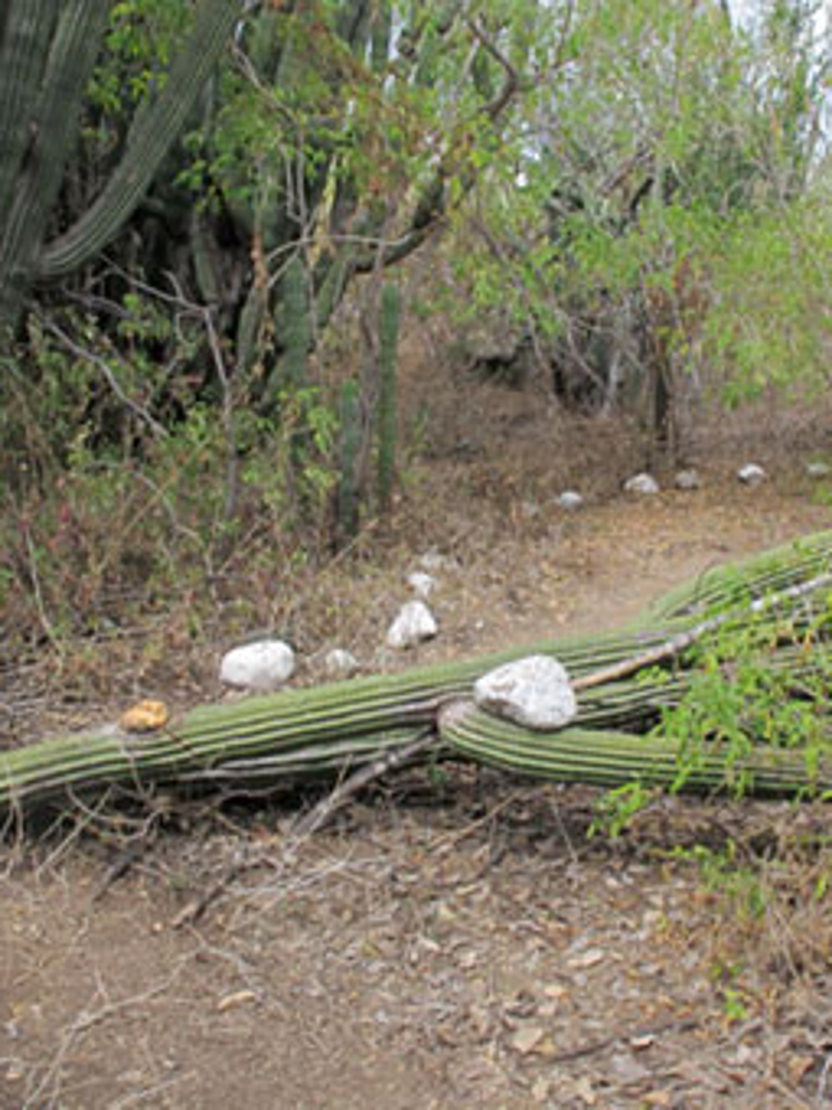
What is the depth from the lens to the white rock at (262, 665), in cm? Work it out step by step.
Opposite edges: (218, 669), (295, 661)
Actual span across the line of sight ≈ 26.4 cm
Span in pixels = √((295 - 218)² + (669 - 661)²) = 77 px
Focal length ≈ 1150 px
Distance = focal length · actual span / span in pixels = 1150 · 26.4 / 77 = 394.3 cm
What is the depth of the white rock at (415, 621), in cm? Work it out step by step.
Opposite edges: (386, 629), (439, 629)
Actual span across the line of sight ≈ 19.8 cm
Span in pixels = 439 - 386 = 53 px
Distance = focal length · actual span / span in pixels = 1150 · 19.8 / 53 = 429.6 cm
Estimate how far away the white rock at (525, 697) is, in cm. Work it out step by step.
Opposite edges: (472, 693), (576, 693)
Actual span across the line of sight ≈ 27.0 cm
Span in pixels = 576 - 472 = 104 px
Distance = focal length · actual span / span in pixels = 1150 · 27.0 / 104 = 298.6 cm
